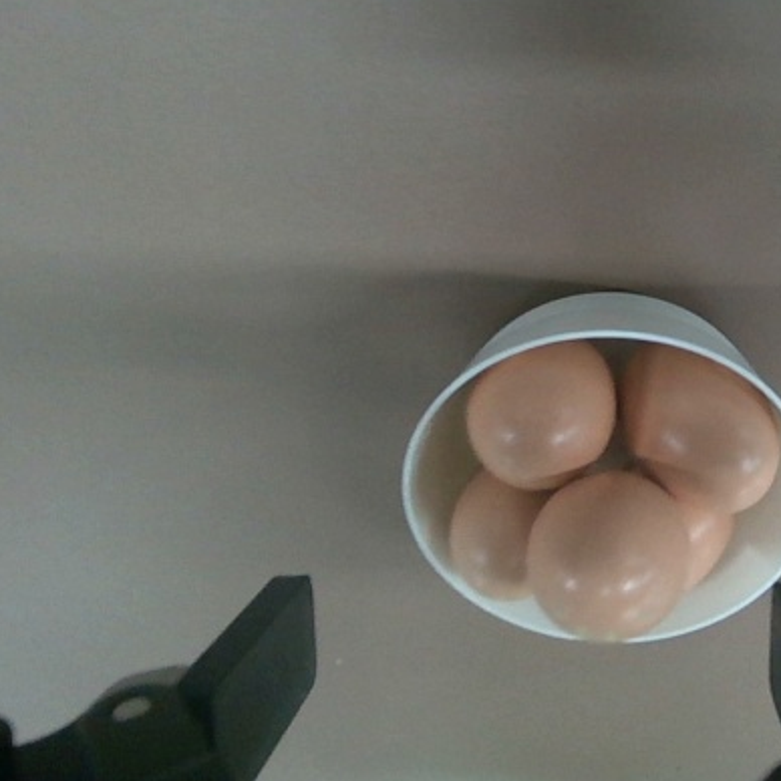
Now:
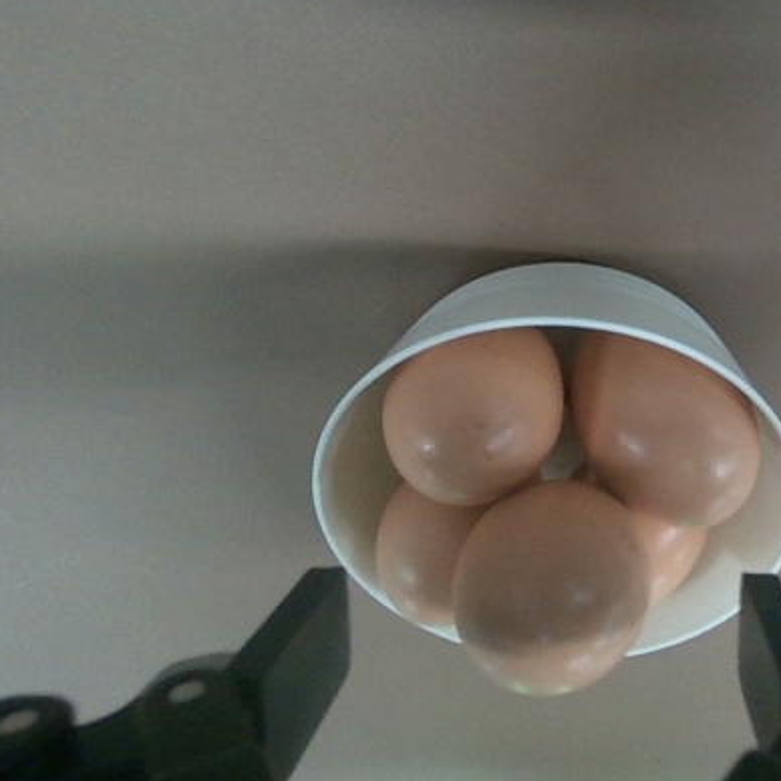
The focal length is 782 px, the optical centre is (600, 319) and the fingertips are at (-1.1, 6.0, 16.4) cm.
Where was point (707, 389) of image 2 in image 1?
[736, 394]
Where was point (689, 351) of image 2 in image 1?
[720, 358]
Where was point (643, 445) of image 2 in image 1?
[682, 442]
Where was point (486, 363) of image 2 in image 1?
[553, 370]
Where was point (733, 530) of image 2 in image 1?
[755, 524]
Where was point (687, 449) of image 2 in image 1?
[719, 446]
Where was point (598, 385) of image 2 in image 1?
[645, 392]
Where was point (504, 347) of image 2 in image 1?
[567, 357]
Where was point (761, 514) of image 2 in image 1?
[779, 509]
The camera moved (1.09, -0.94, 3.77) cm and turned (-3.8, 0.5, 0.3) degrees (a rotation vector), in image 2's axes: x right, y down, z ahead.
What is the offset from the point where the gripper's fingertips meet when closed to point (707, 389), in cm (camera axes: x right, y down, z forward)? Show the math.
Same point in image 1: (736, 394)
Lens distortion: small
With the camera's turn undone = (736, 394) rotated by (3.8, -0.5, -0.3) degrees = (729, 341)
Shift in y = 341 - 389 = -48 px
Pixels from centre = 341 - 319 = 22 px
Depth = (focal length * move down - pixels from centre * move ahead) / shift = (782 * (-0.94) - 22 * 3.77) / (-48) = (-735.08 - 82.94) / (-48) = -818.02 / (-48) = 17.0 cm
Right of the camera = (x - centre x) * depth / focal length = (707 - 600) * 17.0 / 782 = 2.3 cm
Down from the camera = (y - centre y) * depth / focal length = (389 - 319) * 17.0 / 782 = 1.5 cm
From the fingertips = (right, down, depth) - fingertips = (2.3, 1.5, 17.0) - (-1.1, 6.0, 16.4) = (3.4, -4.5, 0.6) cm
Between the fingers? no
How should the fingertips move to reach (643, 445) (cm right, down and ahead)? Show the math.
Same point in image 1: (682, 442)
Lens distortion: small
With the camera's turn undone = (682, 442) rotated by (3.8, -0.5, -0.3) degrees = (675, 389)
Shift in y = 389 - 445 = -56 px
Pixels from centre = 389 - 319 = 70 px
Depth = (focal length * move down - pixels from centre * move ahead) / shift = (782 * (-0.94) - 70 * 3.77) / (-56) = (-735.08 - 263.9) / (-56) = -998.98 / (-56) = 17.8 cm
Right of the camera = (x - centre x) * depth / focal length = (643 - 600) * 17.8 / 782 = 1.0 cm
Down from the camera = (y - centre y) * depth / focal length = (445 - 319) * 17.8 / 782 = 2.9 cm
From the fingertips = (right, down, depth) - fingertips = (1.0, 2.9, 17.8) - (-1.1, 6.0, 16.4) = (2.1, -3.1, 1.4) cm
Between the fingers? no
